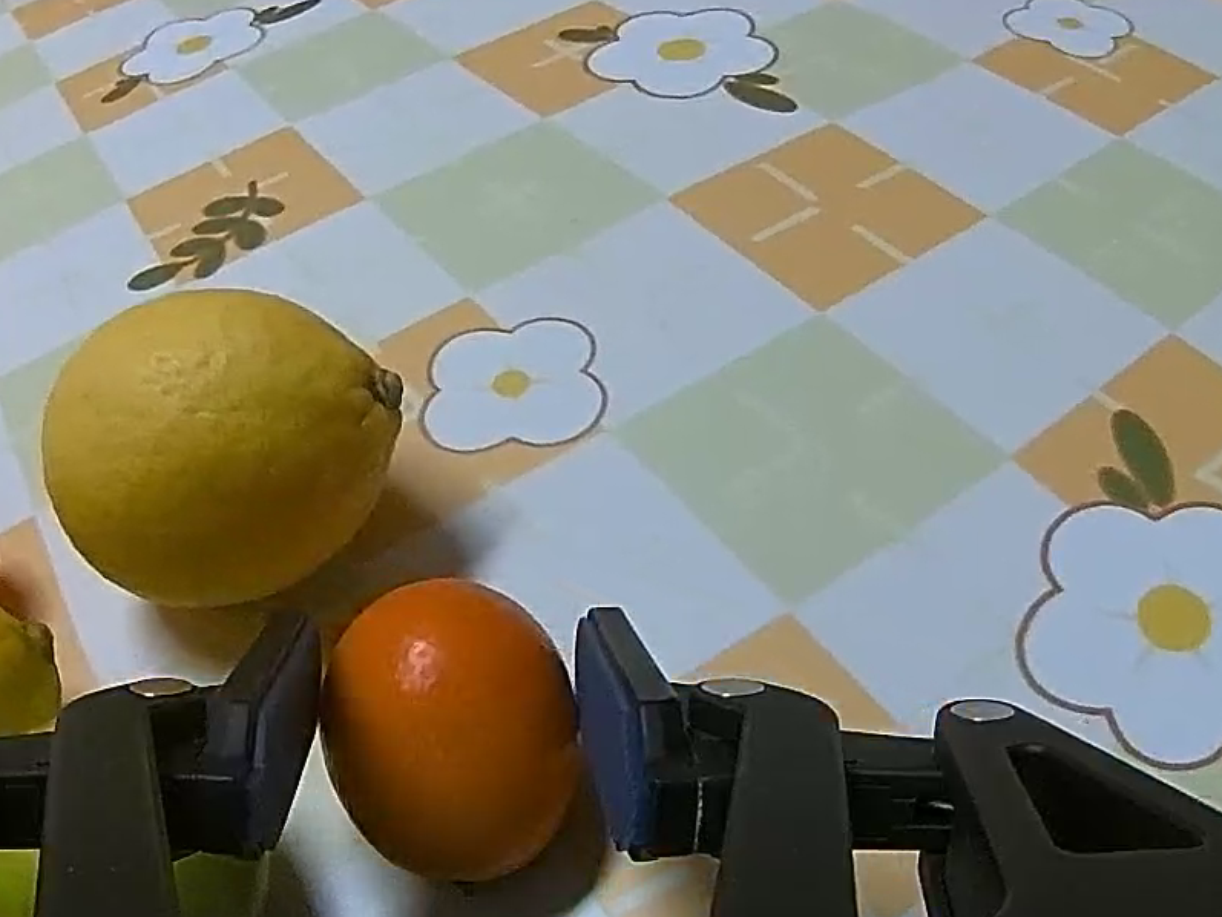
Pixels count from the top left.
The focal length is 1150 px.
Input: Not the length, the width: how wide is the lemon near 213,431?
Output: 2.3 inches
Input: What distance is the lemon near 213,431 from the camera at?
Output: 7.1 inches
